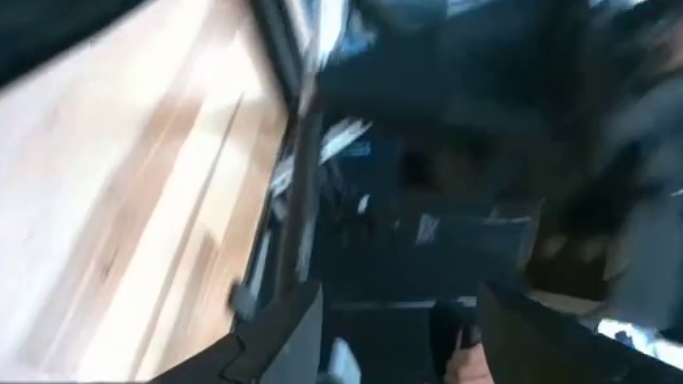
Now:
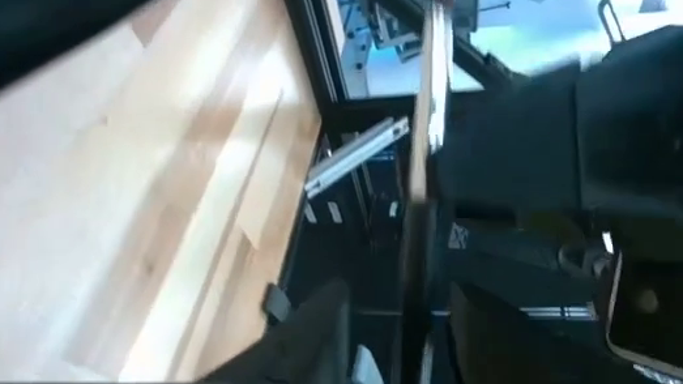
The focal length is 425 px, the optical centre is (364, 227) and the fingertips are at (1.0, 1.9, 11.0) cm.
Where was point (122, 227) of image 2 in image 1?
[75, 228]
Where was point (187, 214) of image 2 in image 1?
[146, 212]
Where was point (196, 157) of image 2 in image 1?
[155, 154]
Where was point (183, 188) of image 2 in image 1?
[141, 186]
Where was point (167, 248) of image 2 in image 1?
[125, 248]
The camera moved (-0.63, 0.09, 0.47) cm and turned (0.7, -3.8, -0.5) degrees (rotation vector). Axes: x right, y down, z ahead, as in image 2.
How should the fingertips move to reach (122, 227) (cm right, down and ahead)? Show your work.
In image 1: (75, 228)
Lens distortion: small
Without the rotation = (75, 228) rotated by (-0.7, 3.8, 0.5) degrees = (114, 231)
Disparity in x = 114 - 122 = -8 px, too small to triangulate
Depth ≈ 21.1 cm
Right of the camera ≈ -12.2 cm
Down from the camera ≈ 0.0 cm
From the fingertips = (right, down, depth) - fingertips = (-12.2, 0.0, 21.1) - (1.0, 1.9, 11.0) = (-13.2, -1.9, 10.1) cm
Between the fingers? no
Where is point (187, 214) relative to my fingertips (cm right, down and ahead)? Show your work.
In image 1: (146, 212)
Lens distortion: small
Without the rotation = (146, 212) rotated by (-0.7, 3.8, 0.5) degrees = (181, 216)
Disparity in x = 181 - 187 = -6 px, too small to triangulate
Depth ≈ 26.3 cm
Right of the camera = (x - centre x) · depth / focal length = (187 - 364) · 26.3 / 425 = -11.0 cm
Down from the camera = (y - centre y) · depth / focal length = (214 - 227) · 26.3 / 425 = -0.8 cm
From the fingertips = (right, down, depth) - fingertips = (-11.0, -0.8, 26.3) - (1.0, 1.9, 11.0) = (-12.0, -2.7, 15.3) cm
Between the fingers? no
